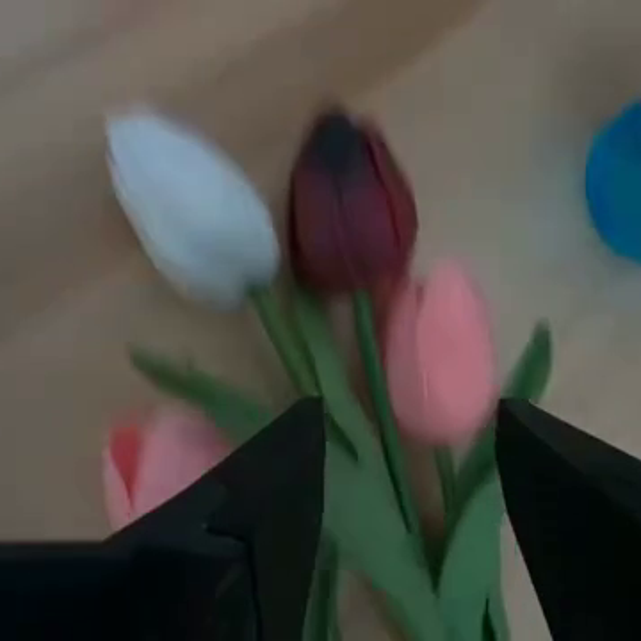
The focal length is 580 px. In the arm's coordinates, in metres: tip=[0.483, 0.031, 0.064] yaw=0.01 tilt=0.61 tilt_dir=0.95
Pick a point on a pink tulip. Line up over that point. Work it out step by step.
Pink tulip: pixel (438, 335)
Spot straight below the gripper: (336, 419)
Gap right in the image: about 0.024 m
Gap up in the image: about 0.022 m
Image right, in the arm's axes = (cos(yaw), sin(yaw)) = (cos(0.01), sin(0.01)) = (1.000, 0.010)
Image up, in the arm's axes = (-sin(yaw), cos(yaw)) = (-0.010, 1.000)
Move = gap right * image right + gap up * image up = 0.024 * (1.000, 0.010) + 0.022 * (-0.010, 1.000) = (0.024, 0.022) m
New position = tip + move = (0.483, 0.031) + (0.024, 0.022) = (0.507, 0.053) m
Distance to move = sqrt(0.024^2 + 0.022^2) = 0.033 m
Lined up before the move (within 0.02 m)? 0.033 >= 0.02, so no
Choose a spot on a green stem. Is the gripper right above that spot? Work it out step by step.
Green stem: pixel (296, 364)
Spot straight below the gripper: (336, 419)
Gap right in the image: about -0.010 m
Gap up in the image: about 0.015 m
Image right, in the arm's axes = (cos(yaw), sin(yaw)) = (cos(0.01), sin(0.01)) = (1.000, 0.010)
Image up, in the arm's axes = (-sin(yaw), cos(yaw)) = (-0.010, 1.000)
Move = gap right * image right + gap up * image up = -0.010 * (1.000, 0.010) + 0.015 * (-0.010, 1.000) = (-0.010, 0.015) m
New position = tip + move = (0.483, 0.031) + (-0.010, 0.015) = (0.473, 0.046) m
Distance to move = sqrt((-0.010)^2 + 0.015^2) = 0.018 m
Lined up (within 0.02 m)? 0.018 < 0.02, so yes
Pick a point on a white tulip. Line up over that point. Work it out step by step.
White tulip: pixel (189, 198)
Spot straight below the gripper: (336, 419)
Gap right in the image: about -0.040 m
Gap up in the image: about 0.049 m
Image right, in the arm's axes = (cos(yaw), sin(yaw)) = (cos(0.01), sin(0.01)) = (1.000, 0.010)
Image up, in the arm's axes = (-sin(yaw), cos(yaw)) = (-0.010, 1.000)
Move = gap right * image right + gap up * image up = -0.040 * (1.000, 0.010) + 0.049 * (-0.010, 1.000) = (-0.040, 0.049) m
New position = tip + move = (0.483, 0.031) + (-0.040, 0.049) = (0.443, 0.080) m
Distance to move = sqrt((-0.040)^2 + 0.049^2) = 0.063 m
Lined up before the move (within 0.02 m)? 0.063 >= 0.02, so no
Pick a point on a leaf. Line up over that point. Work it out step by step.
Leaf: pixel (237, 412)
Spot straight below the gripper: (336, 419)
Gap right in the image: about -0.025 m
Gap up in the image: about 0.002 m
Image right, in the arm's axes = (cos(yaw), sin(yaw)) = (cos(0.01), sin(0.01)) = (1.000, 0.010)
Image up, in the arm's axes = (-sin(yaw), cos(yaw)) = (-0.010, 1.000)
Move = gap right * image right + gap up * image up = -0.025 * (1.000, 0.010) + 0.002 * (-0.010, 1.000) = (-0.025, 0.002) m
New position = tip + move = (0.483, 0.031) + (-0.025, 0.002) = (0.458, 0.033) m
Distance to move = sqrt((-0.025)^2 + 0.002^2) = 0.025 m
Lined up before the move (within 0.02 m)? 0.025 >= 0.02, so no
